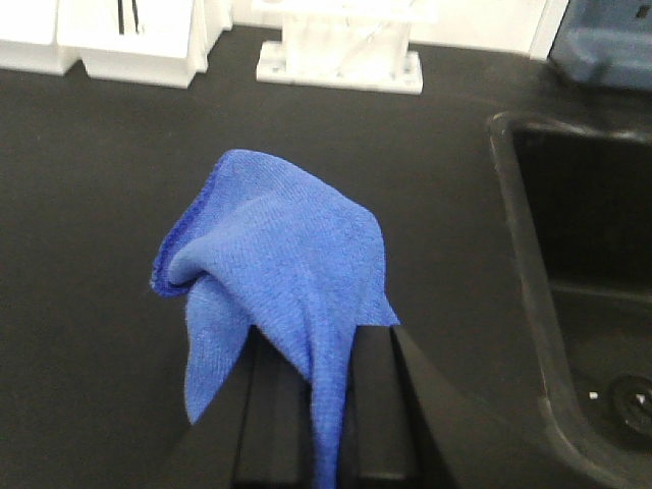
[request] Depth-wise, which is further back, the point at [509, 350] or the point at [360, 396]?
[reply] the point at [509, 350]
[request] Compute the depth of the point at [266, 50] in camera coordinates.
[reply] approximately 694 mm
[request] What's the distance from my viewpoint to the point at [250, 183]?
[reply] approximately 191 mm
